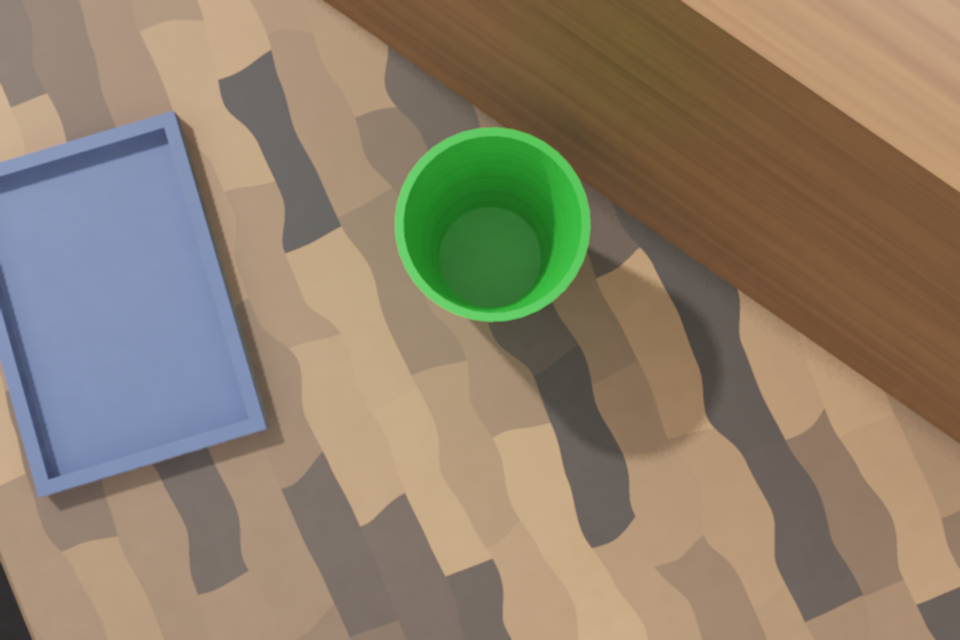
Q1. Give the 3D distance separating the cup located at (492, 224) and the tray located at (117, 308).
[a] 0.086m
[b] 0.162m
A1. [b] 0.162m

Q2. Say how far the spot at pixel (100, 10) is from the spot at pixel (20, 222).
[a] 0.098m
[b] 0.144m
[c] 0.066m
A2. [a] 0.098m

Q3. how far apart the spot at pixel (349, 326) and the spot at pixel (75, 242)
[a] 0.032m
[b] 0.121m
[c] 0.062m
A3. [b] 0.121m

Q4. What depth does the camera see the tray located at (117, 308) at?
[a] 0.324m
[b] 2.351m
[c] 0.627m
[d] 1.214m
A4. [c] 0.627m

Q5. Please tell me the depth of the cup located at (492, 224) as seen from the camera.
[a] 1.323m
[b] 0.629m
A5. [b] 0.629m

